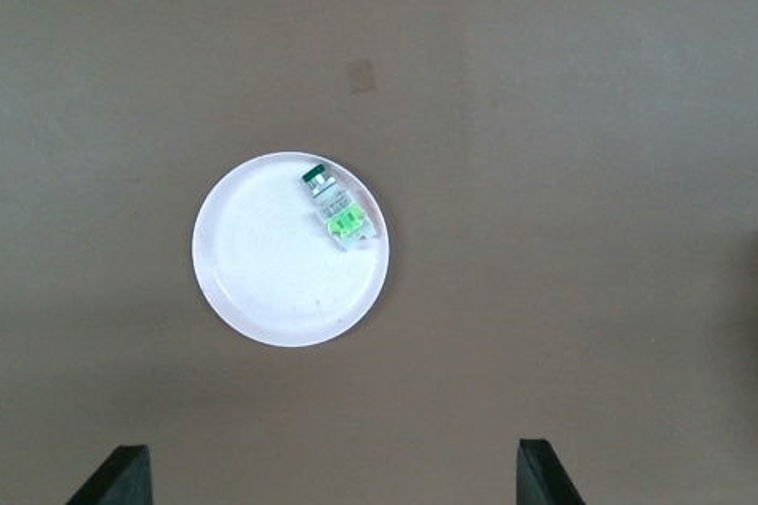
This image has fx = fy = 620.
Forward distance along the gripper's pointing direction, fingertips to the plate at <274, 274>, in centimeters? 43.4 cm.
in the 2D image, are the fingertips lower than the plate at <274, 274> Yes.
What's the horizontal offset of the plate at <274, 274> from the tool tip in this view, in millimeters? 91 mm to the left.
